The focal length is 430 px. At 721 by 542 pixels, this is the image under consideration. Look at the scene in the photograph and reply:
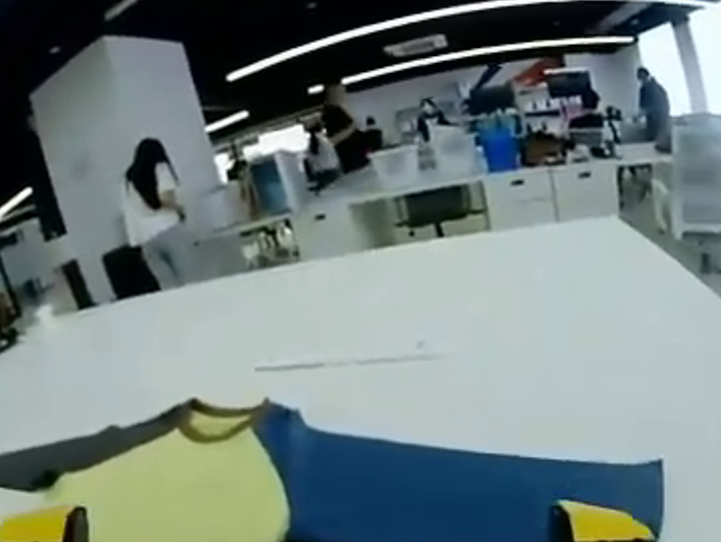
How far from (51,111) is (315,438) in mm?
3720

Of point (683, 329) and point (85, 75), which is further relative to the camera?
point (85, 75)

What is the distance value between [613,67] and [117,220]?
628.0 cm

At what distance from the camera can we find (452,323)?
2.058 ft

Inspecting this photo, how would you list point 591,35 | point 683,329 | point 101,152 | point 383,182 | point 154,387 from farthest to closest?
point 591,35, point 101,152, point 383,182, point 154,387, point 683,329

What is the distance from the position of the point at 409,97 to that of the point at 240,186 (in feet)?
14.702

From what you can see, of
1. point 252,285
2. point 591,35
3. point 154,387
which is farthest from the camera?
point 591,35

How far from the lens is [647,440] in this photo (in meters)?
0.297

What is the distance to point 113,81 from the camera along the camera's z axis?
253.3 centimetres

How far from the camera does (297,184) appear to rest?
8.498 ft

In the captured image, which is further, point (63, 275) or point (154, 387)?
point (63, 275)

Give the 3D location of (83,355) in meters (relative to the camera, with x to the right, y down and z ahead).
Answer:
(-0.710, 0.201, 0.917)

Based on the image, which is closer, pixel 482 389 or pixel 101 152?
pixel 482 389

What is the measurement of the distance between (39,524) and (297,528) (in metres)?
0.277

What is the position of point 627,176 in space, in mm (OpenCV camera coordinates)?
(3165, -1208, 4272)

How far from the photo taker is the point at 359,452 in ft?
1.275

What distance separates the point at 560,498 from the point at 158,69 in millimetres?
3764

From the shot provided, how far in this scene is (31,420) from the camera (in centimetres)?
60.8

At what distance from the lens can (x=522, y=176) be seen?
220.6 cm

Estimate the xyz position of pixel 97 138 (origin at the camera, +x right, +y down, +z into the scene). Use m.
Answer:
(-1.938, -1.078, 2.687)

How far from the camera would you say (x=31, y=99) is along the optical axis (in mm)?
2714

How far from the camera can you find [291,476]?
36.7 cm

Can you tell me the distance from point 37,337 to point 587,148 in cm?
299.3
